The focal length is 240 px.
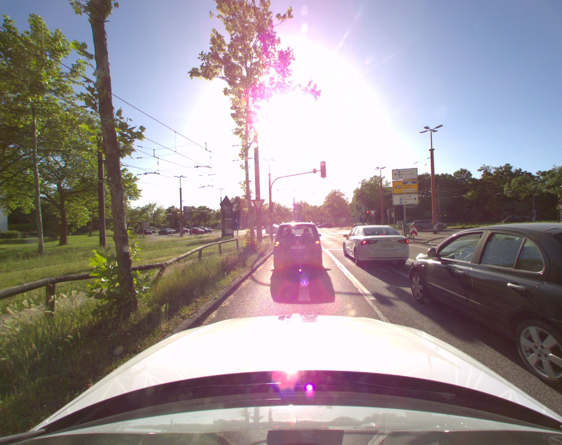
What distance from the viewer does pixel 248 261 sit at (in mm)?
9067

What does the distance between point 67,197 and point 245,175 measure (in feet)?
107

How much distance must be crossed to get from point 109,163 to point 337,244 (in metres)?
16.4

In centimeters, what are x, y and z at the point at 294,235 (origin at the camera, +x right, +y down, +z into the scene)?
(57, 55, 996)

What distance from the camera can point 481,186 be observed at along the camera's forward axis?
6059 centimetres

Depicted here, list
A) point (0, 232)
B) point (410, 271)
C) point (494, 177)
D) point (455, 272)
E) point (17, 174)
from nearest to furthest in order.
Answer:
point (455, 272), point (410, 271), point (17, 174), point (0, 232), point (494, 177)

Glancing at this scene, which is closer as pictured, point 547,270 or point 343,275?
point 547,270

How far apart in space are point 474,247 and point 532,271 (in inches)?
34.1

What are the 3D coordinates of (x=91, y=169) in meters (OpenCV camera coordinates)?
(-18.36, -5.11, 24.70)

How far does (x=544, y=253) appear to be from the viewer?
2339 millimetres

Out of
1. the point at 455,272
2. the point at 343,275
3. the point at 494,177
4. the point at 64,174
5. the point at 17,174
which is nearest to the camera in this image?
the point at 455,272

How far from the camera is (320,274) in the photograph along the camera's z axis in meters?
7.31

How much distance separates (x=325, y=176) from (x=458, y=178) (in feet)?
214

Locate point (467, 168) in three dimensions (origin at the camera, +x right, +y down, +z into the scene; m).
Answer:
(50.62, -14.49, 62.85)

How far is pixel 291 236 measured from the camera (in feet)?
32.2

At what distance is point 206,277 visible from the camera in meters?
6.43

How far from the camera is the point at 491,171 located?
58.3m

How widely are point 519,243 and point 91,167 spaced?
3113 cm

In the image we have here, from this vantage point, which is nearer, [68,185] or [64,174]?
[64,174]

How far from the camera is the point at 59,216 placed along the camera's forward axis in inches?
1305

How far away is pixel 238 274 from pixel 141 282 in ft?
10.4

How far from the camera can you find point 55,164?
1104 inches
